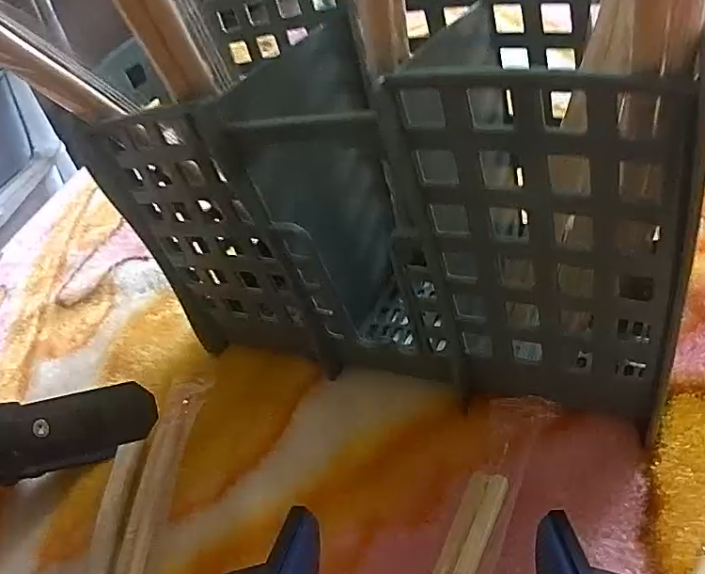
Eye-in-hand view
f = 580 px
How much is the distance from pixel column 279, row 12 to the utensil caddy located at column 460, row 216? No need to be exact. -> about 113 mm
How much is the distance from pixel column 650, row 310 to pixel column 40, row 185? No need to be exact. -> about 836 mm
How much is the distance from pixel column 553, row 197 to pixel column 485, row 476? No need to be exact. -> about 82 mm
